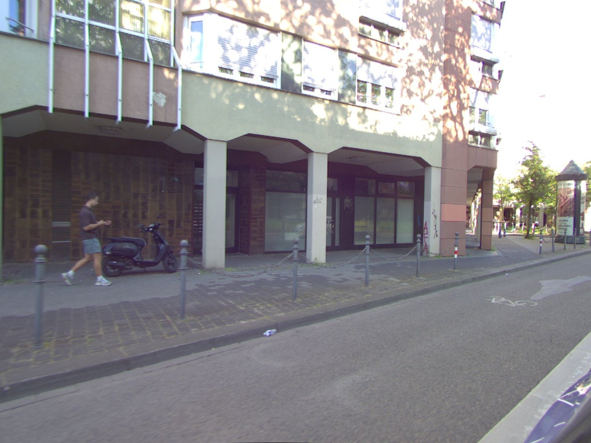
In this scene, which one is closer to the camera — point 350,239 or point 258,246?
point 258,246

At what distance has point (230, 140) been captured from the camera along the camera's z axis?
1045cm

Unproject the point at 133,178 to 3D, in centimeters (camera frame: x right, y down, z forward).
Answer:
(-459, -118, 1017)

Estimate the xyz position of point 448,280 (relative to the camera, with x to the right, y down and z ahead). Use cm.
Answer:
(348, 130, 860)

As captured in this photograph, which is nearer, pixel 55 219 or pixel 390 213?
pixel 55 219

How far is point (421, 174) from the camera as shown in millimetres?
16804

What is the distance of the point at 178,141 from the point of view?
10.1 metres

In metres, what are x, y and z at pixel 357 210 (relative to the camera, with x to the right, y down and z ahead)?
(2.48, -0.44, 14.97)

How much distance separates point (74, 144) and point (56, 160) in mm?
595

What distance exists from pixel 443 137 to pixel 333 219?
15.8ft

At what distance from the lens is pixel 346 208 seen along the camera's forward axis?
1464 centimetres

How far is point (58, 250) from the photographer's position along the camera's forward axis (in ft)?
30.4

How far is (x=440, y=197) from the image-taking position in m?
13.5

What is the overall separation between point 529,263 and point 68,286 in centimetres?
1329

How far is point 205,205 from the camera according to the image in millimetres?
8986

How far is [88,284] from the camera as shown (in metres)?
6.72

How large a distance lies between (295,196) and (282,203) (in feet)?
2.05

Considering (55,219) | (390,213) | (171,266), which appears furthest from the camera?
(390,213)

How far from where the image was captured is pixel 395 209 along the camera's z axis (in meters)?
16.1

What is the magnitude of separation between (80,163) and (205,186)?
142 inches

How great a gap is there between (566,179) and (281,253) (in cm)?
2212

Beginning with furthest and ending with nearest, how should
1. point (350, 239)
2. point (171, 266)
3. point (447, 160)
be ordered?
point (350, 239) > point (447, 160) > point (171, 266)

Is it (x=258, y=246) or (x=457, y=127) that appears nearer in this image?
(x=258, y=246)
